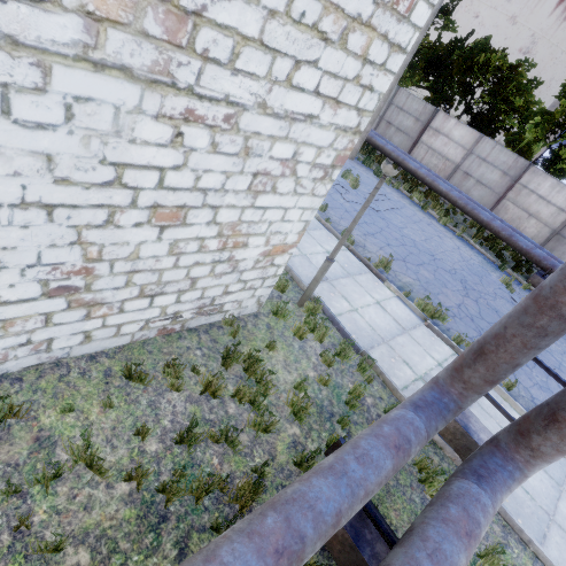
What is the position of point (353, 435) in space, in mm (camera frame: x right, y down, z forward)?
(1105, 2438, 5943)

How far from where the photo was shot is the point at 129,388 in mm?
4829

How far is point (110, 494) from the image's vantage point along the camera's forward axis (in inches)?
152

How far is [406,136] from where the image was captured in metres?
22.2

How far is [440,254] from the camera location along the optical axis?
1436cm

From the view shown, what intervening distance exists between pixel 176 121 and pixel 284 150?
152 centimetres

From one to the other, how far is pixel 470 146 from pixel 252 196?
1950 cm

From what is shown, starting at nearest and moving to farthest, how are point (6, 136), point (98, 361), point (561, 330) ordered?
point (6, 136) < point (561, 330) < point (98, 361)

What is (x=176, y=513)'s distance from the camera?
4.02 meters

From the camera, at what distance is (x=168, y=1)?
2.66 m

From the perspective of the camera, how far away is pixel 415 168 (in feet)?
62.9

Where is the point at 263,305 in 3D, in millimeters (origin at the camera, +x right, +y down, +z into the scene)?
(-408, 458, 7366)

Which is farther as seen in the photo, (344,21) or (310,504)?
(344,21)

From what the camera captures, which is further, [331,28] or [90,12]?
[331,28]

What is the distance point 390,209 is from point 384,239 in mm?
3572

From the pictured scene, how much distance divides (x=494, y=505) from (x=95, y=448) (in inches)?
186

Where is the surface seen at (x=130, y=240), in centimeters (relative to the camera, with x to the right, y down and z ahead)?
(-171, -47, 401)

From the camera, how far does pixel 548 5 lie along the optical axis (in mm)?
71943

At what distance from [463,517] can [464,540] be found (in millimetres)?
245

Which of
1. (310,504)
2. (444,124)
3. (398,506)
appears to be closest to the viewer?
(310,504)

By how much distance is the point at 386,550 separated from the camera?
4.26 metres

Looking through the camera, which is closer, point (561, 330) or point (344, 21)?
point (344, 21)

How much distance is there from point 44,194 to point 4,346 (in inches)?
79.1
